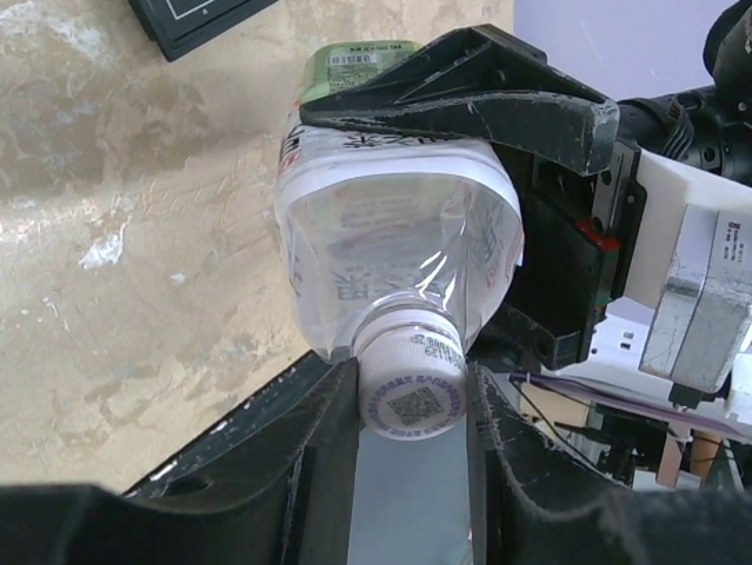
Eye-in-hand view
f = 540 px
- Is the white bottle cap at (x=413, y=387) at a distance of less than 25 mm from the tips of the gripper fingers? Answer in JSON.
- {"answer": true}
